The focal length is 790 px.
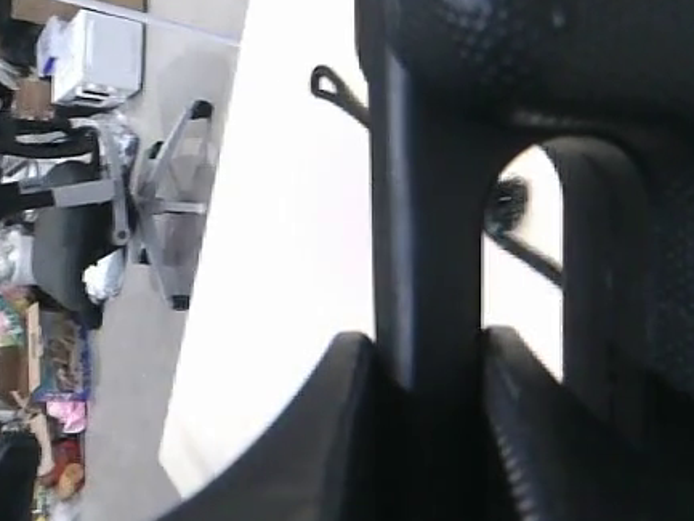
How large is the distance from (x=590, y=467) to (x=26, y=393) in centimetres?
349.0

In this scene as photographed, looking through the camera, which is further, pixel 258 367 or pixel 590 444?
pixel 258 367

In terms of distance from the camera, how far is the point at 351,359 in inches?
4.15

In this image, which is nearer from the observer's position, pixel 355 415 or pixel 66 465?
pixel 355 415

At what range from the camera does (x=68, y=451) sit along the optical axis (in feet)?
10.750

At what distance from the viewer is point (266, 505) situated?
72 mm

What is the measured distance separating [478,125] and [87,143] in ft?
9.004

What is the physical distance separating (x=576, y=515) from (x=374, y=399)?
0.039 m

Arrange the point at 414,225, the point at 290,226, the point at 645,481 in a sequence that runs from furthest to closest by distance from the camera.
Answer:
the point at 290,226
the point at 414,225
the point at 645,481

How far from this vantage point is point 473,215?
0.318ft

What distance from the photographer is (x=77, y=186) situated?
7.947ft

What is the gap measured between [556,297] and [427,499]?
281 millimetres

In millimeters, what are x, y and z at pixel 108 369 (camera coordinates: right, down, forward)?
(-932, 422, 3214)

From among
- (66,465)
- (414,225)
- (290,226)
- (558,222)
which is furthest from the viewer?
(66,465)

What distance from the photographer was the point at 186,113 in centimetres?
287.2

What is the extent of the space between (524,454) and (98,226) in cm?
261.6

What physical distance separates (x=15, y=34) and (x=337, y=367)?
4.080 metres

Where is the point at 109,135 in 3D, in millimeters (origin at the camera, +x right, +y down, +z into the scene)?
(-814, -433, 2759)

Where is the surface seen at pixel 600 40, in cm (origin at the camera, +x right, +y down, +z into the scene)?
(2.5, -2.2, 7.6)

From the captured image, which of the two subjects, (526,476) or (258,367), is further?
(258,367)

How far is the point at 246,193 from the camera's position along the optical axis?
0.646m

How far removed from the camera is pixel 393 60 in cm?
9.1

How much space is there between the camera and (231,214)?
667mm
